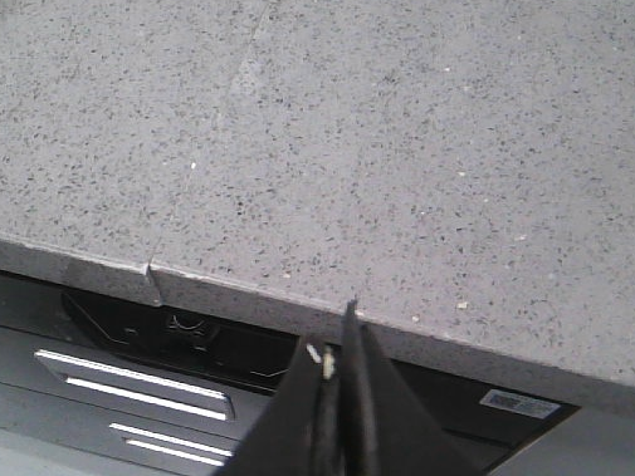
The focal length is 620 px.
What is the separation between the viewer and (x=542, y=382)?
277 mm

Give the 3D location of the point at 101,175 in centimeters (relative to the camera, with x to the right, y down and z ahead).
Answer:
(-10.6, -3.1, 30.6)

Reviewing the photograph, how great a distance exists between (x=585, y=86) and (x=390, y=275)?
0.169 metres

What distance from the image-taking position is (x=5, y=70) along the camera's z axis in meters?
0.344

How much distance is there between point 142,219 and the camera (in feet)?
0.959

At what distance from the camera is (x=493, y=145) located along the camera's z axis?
1.055 ft

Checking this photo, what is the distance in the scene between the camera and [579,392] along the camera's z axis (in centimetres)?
27.7

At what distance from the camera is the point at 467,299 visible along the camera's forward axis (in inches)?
10.87

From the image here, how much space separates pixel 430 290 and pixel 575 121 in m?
0.135

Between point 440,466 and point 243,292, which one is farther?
point 243,292

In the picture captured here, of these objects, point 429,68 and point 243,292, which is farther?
point 429,68

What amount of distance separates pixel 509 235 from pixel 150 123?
19.0cm

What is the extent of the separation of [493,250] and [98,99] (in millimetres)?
219

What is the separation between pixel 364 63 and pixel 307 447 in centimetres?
29.9

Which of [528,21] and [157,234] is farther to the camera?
[528,21]

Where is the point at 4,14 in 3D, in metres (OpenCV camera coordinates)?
(-0.184, -0.132, 0.365)

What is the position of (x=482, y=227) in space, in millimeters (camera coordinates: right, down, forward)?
(79, -5, 295)

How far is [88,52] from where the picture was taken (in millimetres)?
350

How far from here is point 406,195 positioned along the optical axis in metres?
0.304

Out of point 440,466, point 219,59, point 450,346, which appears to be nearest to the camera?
point 440,466

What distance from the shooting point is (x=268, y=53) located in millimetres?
350

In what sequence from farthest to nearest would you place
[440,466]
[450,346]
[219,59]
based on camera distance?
[219,59], [450,346], [440,466]

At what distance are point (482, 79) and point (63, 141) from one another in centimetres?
22.7
